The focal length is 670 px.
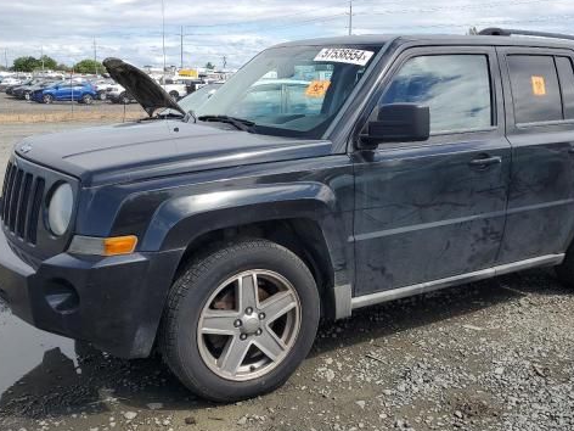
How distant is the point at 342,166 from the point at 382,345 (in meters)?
1.27

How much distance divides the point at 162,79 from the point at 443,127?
46.8m

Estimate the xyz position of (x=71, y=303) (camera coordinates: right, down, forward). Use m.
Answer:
(-1.00, 0.41, 3.14)

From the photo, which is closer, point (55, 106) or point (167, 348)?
point (167, 348)

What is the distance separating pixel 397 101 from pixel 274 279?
1.31 m

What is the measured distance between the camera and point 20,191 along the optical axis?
12.0 feet

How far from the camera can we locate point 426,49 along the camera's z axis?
161 inches

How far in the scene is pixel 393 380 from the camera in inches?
147

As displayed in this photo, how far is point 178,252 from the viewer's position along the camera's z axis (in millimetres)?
3174

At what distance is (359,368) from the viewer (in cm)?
388

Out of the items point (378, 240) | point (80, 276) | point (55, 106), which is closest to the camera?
point (80, 276)

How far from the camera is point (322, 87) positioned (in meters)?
3.99

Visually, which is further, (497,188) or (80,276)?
(497,188)

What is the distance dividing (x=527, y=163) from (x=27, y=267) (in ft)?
10.2

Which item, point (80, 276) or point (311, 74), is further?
point (311, 74)

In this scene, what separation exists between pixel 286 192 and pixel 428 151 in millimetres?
1028

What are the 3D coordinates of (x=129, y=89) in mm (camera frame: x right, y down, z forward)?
(-1226, -982, 5245)

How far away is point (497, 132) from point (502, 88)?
0.31 metres

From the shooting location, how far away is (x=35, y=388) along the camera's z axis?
3675 mm

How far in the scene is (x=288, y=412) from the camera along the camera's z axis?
11.2 ft

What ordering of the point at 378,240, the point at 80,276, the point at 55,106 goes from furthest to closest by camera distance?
the point at 55,106 → the point at 378,240 → the point at 80,276

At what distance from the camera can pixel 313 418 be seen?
3.35m

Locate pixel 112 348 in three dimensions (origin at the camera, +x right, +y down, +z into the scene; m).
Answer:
(-0.83, 0.63, 3.21)
